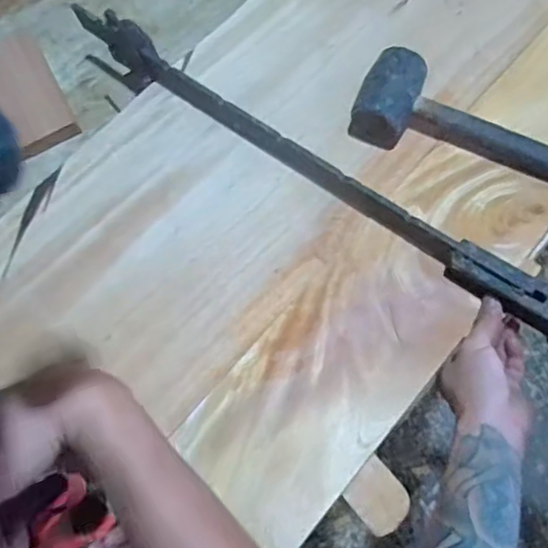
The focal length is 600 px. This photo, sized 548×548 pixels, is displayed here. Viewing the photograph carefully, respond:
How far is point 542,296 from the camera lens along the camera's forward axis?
0.526 m

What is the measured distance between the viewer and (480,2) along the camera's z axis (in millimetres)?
695

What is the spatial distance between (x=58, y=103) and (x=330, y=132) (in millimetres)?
342

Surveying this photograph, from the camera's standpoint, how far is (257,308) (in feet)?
2.000

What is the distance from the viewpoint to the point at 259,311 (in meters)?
0.608

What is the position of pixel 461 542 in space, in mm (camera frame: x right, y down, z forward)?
(137, 195, 432)

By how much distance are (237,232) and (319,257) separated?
0.093 metres

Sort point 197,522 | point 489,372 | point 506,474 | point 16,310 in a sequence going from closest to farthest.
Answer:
point 197,522
point 506,474
point 489,372
point 16,310

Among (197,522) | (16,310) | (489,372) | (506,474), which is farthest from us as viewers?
(16,310)

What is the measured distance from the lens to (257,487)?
54.5cm

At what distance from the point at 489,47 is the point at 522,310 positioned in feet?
1.092

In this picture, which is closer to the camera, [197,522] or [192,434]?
[197,522]

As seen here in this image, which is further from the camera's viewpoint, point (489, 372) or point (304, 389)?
point (304, 389)

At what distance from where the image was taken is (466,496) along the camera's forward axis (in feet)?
1.484

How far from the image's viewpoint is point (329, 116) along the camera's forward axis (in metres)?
0.667

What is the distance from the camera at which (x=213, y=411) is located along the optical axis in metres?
0.576

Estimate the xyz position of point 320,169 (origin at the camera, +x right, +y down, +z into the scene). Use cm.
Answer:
(4.9, -10.8, 61.3)

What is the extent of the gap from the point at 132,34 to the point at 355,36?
0.253 meters

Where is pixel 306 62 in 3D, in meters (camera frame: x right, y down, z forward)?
(0.039, -0.250, 0.693)

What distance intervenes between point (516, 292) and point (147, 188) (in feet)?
1.333

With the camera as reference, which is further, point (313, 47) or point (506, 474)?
point (313, 47)

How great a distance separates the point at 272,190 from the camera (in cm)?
65.5

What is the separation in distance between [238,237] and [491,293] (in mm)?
266
